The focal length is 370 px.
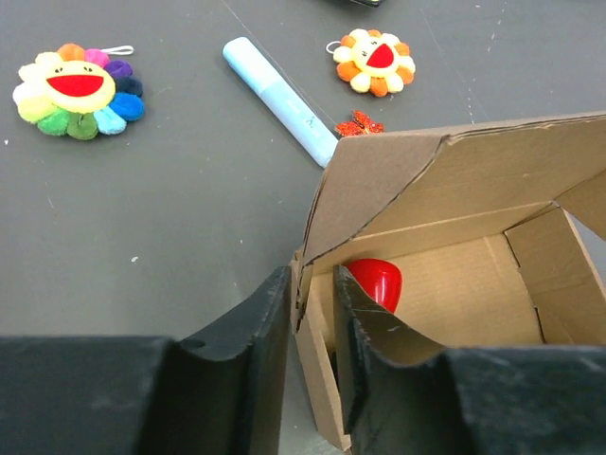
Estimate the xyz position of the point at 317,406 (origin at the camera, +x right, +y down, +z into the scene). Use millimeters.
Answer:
(5, 96, 199)

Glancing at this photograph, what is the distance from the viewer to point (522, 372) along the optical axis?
0.105 feet

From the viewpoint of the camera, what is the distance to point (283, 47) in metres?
0.302

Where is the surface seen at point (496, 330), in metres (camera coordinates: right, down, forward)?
(0.129, 0.070, 0.252)

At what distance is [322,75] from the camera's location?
0.302 metres

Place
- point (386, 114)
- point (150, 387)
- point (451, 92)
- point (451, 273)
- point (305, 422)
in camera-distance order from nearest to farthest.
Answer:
point (150, 387) → point (305, 422) → point (451, 273) → point (386, 114) → point (451, 92)

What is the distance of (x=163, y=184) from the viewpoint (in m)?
0.236

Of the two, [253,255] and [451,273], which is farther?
[451,273]

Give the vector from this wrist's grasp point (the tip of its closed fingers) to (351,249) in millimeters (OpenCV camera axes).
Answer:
(23, -7, 51)

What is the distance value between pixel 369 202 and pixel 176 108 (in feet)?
0.664

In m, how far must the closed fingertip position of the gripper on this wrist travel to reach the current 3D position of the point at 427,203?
0.065

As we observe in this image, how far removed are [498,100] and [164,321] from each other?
34.4 cm

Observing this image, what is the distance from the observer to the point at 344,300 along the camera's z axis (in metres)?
0.105

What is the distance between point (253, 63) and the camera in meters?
0.267

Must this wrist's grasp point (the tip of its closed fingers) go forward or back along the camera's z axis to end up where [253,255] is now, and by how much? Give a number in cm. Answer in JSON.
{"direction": "forward", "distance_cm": 8.5}

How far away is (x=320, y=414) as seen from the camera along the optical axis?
196mm

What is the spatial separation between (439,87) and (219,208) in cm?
23.0

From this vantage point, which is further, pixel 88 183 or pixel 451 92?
pixel 451 92

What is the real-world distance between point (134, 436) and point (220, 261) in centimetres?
20.3

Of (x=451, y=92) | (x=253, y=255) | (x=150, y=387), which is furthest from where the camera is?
(x=451, y=92)

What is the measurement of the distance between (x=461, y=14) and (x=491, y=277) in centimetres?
28.4

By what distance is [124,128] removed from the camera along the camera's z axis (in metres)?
0.233

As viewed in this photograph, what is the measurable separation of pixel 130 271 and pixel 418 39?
1.059 ft

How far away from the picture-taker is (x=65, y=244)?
20.9 centimetres

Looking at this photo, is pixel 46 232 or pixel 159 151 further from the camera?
pixel 159 151

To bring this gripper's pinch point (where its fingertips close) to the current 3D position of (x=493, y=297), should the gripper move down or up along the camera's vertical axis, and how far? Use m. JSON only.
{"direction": "down", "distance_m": 0.029}

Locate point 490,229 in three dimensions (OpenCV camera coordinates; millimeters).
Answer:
(126, 1, 255)
